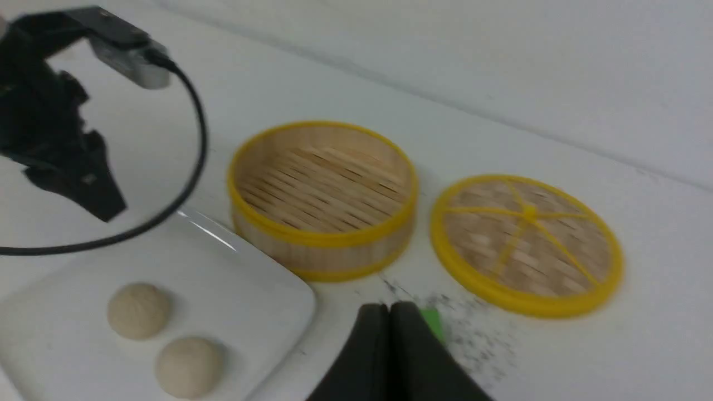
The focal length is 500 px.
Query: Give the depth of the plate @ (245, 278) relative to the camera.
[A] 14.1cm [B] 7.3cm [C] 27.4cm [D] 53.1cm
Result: D
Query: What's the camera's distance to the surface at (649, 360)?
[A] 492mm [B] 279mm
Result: A
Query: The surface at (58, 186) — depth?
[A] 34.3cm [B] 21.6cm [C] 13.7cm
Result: A
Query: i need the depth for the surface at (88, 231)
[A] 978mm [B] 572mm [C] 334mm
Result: B
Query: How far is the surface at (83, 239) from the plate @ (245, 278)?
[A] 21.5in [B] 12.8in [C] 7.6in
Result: C
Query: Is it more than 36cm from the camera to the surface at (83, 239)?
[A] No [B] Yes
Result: B
